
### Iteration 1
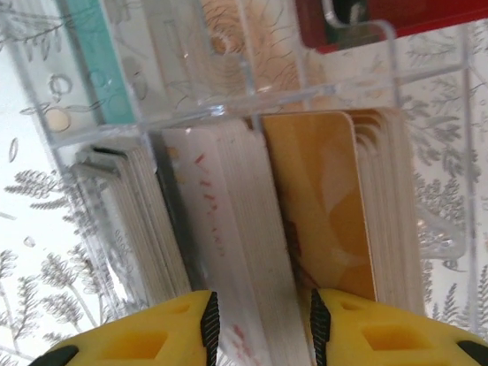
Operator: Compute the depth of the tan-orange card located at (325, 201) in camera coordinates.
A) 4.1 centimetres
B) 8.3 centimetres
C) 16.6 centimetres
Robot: B
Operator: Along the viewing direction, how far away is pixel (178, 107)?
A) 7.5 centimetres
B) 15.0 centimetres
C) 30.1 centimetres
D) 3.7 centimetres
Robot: B

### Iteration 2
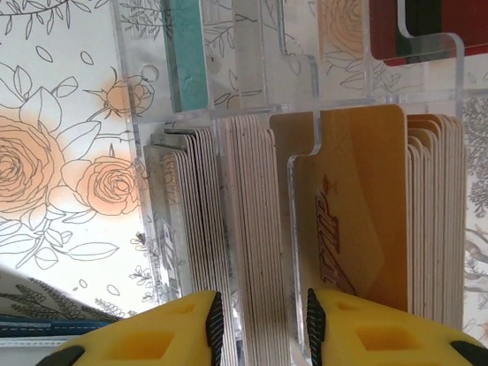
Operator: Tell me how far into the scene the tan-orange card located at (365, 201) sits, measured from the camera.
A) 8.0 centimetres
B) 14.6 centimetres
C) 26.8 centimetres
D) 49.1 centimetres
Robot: A
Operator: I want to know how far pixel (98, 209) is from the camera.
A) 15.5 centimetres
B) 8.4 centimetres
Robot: A
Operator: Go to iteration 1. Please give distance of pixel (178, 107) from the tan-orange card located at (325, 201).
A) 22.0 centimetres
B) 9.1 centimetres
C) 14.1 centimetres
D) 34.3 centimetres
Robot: B
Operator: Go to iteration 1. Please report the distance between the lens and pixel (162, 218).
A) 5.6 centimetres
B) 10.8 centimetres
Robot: B

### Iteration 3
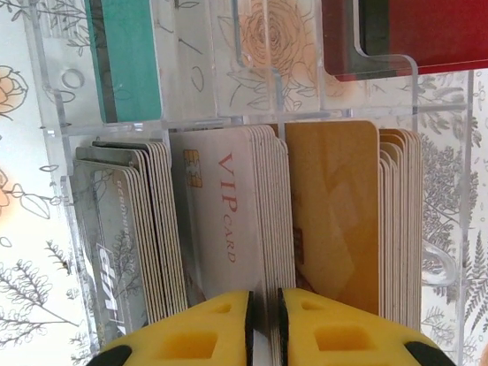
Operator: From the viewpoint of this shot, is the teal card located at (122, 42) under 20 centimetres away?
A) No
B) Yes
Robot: B
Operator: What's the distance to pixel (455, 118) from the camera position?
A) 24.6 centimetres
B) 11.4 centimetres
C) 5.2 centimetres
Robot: A
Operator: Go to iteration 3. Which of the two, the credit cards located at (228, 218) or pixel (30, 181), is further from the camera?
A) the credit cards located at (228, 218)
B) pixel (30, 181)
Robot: B

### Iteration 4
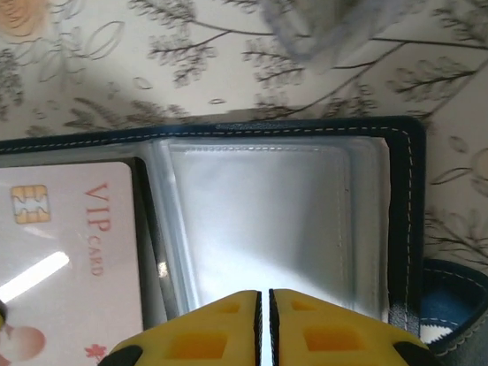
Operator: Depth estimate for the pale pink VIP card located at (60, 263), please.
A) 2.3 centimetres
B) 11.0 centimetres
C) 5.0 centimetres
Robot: B
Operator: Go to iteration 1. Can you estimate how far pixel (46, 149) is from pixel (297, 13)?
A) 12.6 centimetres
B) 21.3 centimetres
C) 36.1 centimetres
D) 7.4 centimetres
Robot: A

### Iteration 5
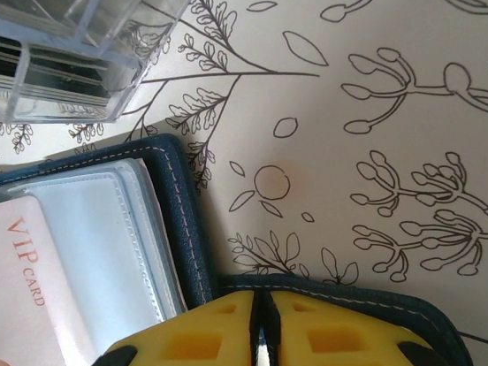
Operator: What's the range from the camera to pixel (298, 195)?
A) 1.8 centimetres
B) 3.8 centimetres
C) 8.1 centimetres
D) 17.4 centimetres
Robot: C
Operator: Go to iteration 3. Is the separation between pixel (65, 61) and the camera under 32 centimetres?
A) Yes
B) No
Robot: A

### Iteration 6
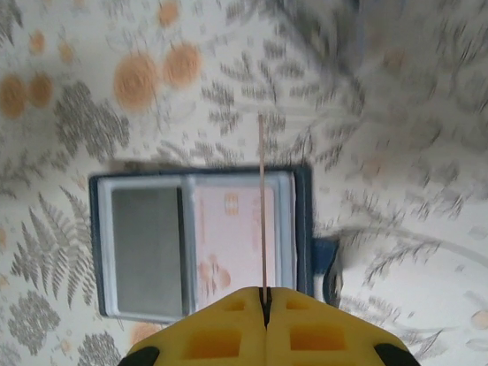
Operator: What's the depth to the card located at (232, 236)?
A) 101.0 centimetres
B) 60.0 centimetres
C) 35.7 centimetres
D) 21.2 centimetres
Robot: D
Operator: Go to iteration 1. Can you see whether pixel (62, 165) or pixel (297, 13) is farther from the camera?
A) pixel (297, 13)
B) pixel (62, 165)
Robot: A
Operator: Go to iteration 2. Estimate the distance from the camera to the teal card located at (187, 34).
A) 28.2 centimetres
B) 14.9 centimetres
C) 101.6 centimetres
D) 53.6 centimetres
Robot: B
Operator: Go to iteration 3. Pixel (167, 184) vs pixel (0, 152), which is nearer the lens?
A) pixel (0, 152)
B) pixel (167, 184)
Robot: B
